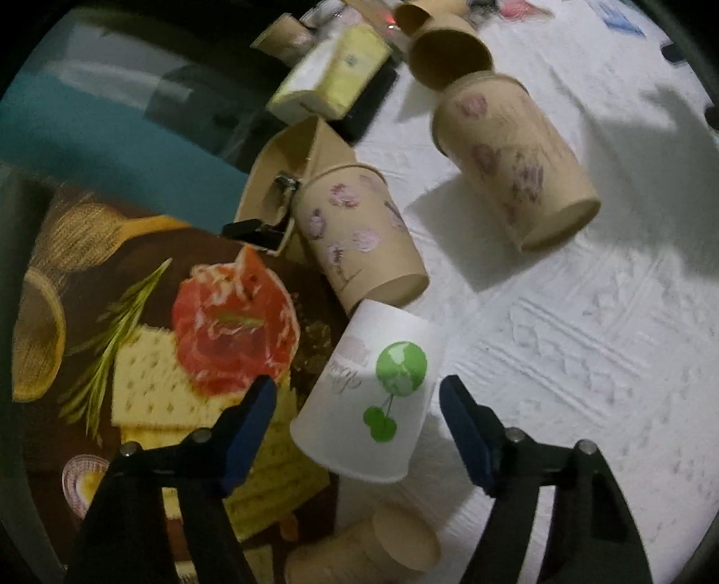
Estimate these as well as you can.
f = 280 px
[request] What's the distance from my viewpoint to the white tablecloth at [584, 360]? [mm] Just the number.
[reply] 104
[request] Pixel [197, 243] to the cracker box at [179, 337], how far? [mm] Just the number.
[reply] 56
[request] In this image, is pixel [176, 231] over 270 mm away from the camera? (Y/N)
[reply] N.
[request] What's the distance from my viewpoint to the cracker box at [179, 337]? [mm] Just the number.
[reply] 129
